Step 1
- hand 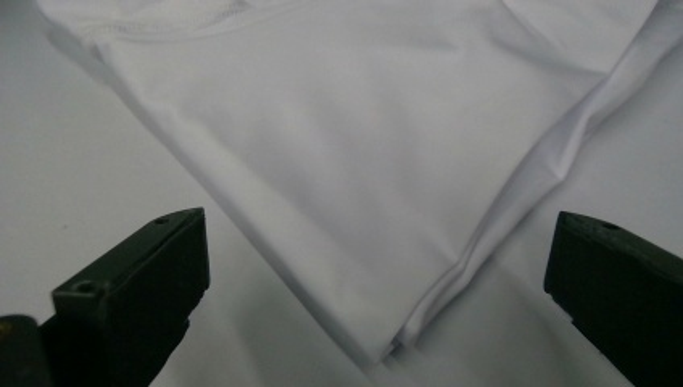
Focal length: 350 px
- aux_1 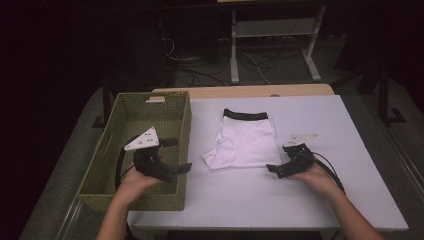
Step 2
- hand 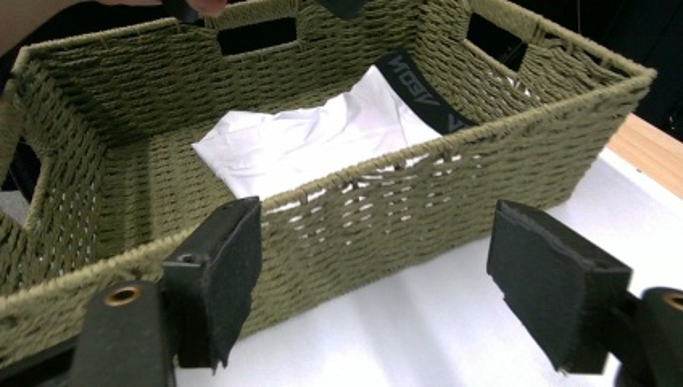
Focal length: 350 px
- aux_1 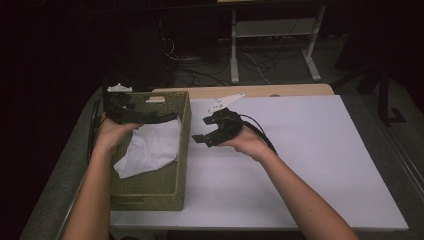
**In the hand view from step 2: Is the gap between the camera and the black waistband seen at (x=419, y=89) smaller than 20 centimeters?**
No.

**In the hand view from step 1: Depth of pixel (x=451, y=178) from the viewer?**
About 11.3 centimeters from the camera.

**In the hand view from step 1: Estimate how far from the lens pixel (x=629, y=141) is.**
Approximately 12.8 centimeters.

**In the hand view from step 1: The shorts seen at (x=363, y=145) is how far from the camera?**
It's about 12.5 centimeters away.

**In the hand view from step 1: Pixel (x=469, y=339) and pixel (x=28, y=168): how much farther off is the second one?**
Estimated 3.9 centimeters.

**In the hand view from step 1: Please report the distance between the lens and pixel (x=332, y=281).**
9.7 centimeters.

